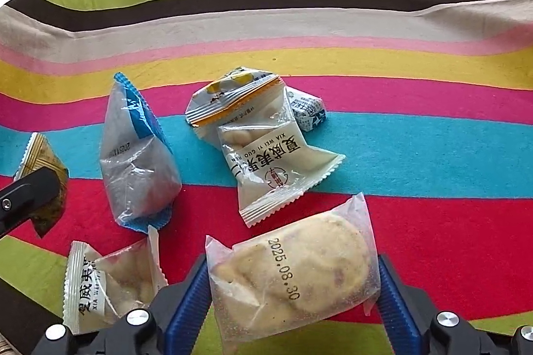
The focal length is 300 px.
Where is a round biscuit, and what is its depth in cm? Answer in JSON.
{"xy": [297, 275], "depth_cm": 10.4}
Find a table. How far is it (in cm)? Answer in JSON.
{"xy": [389, 23], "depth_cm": 26.3}
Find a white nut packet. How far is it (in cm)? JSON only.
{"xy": [272, 163], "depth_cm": 16.8}
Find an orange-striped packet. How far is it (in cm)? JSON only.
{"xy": [234, 95], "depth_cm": 17.3}
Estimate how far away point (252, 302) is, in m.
0.101
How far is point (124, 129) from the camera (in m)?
0.140
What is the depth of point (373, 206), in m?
0.155
